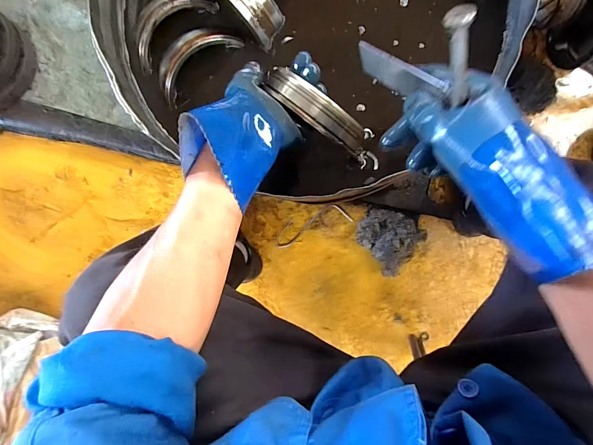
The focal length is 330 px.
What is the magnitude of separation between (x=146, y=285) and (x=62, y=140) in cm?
80.3

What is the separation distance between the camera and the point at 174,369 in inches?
10.70

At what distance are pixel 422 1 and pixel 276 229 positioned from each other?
57.3 cm

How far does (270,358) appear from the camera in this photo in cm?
42.4

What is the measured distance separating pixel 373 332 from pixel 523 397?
51.0 cm

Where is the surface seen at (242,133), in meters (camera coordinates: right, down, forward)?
(-0.056, -0.094, 0.339)

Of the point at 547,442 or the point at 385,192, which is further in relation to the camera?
the point at 385,192

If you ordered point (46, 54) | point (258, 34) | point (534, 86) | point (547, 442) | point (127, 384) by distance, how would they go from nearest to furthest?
point (127, 384) < point (547, 442) < point (258, 34) < point (534, 86) < point (46, 54)

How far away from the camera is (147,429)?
0.249m

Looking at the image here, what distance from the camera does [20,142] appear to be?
879mm

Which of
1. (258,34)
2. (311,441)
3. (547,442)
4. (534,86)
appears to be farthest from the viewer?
(534,86)

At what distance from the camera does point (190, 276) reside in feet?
1.006

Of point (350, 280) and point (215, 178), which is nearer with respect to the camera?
point (215, 178)

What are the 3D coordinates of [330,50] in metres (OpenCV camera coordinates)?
(0.052, -0.256, 0.470)

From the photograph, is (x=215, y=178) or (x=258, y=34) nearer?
(x=215, y=178)

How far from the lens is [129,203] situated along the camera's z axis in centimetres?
88.5

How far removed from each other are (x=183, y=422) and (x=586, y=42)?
1.040 meters

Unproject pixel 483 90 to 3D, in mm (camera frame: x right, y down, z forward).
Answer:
(147, -103, 243)

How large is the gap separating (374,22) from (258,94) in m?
0.228

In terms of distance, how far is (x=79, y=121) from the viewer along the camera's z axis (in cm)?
83.2

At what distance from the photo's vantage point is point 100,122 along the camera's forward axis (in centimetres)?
83.1

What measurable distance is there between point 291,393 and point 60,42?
38.94 inches

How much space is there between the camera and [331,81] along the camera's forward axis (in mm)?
474
